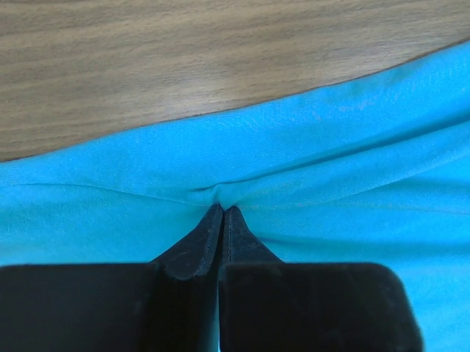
How far left/right must the TCP travel to sit in line with the cloth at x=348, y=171?
(a) left by 62 mm
(b) right by 62 mm
b
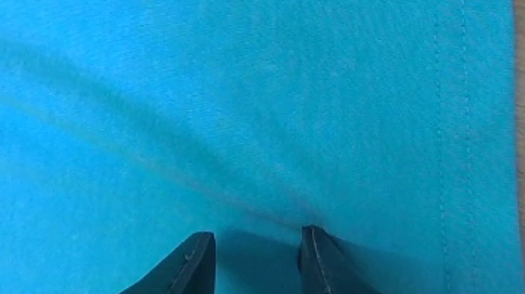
How far left/right must the TCP travel to sit in line with the cloth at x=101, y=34?
(a) left by 40 mm
(b) right by 40 mm
a
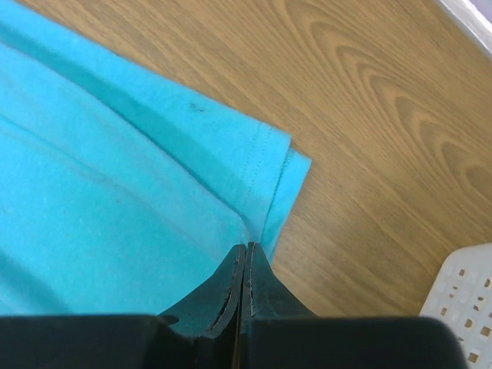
How far left/right must the TCP travel to sit in line with the basket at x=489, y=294?
(a) right by 108 mm
(b) left by 108 mm
a
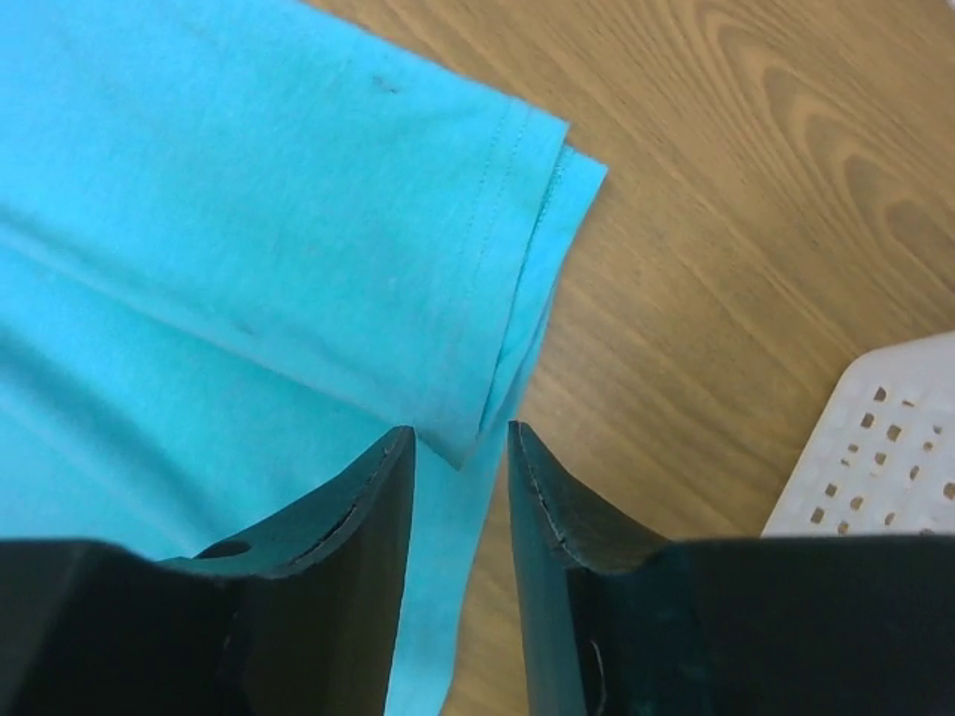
How far left/right must the TCP travel to sit in line with the cloth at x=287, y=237?
(a) right by 53 mm
(b) left by 53 mm
b
